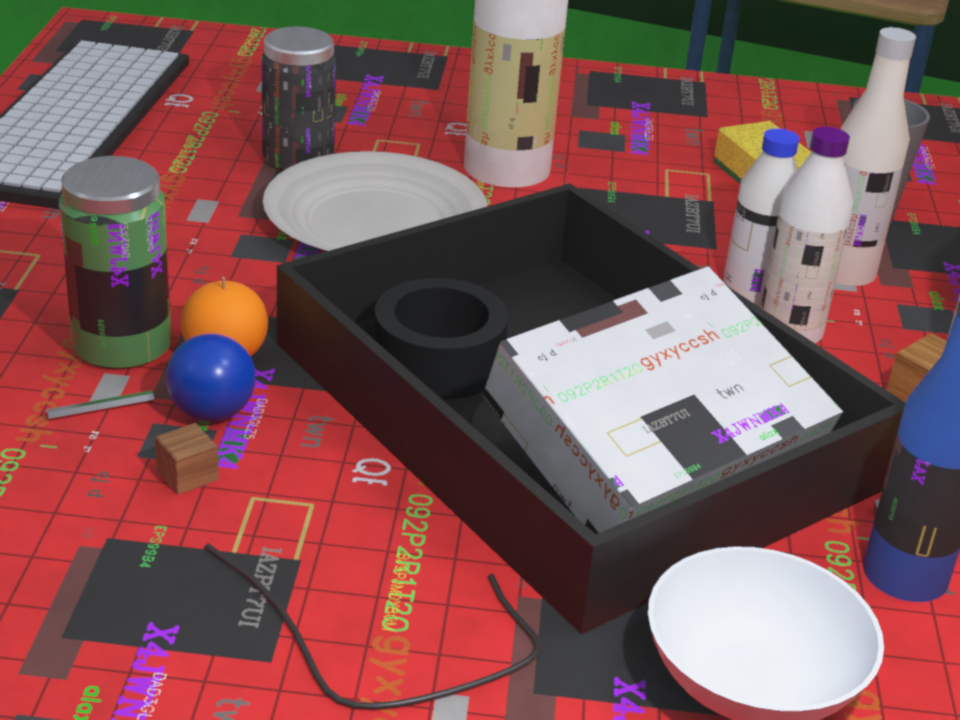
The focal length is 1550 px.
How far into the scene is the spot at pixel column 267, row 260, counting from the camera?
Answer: 139 cm
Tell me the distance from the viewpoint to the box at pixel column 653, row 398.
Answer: 108 cm
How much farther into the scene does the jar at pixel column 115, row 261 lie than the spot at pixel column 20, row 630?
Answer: 19 cm
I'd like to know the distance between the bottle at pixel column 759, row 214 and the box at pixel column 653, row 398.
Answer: 31 cm
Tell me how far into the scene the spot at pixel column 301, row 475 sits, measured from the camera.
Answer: 113 cm
